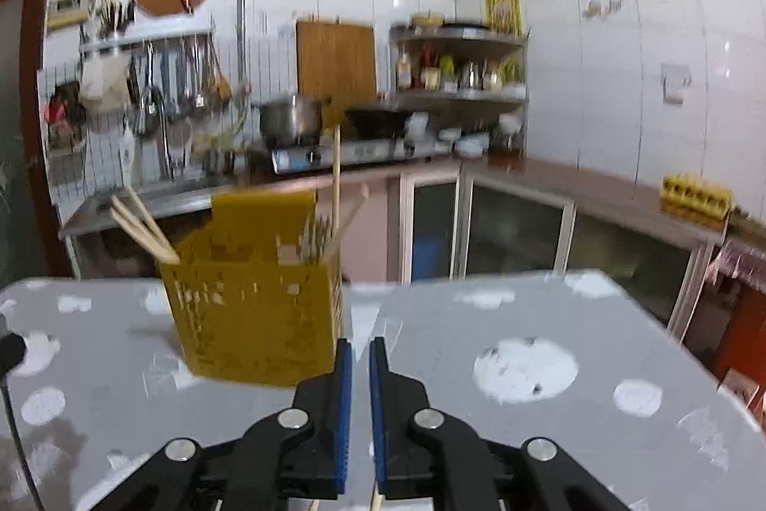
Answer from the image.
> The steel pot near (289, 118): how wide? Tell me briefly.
Roughly 0.24 m.
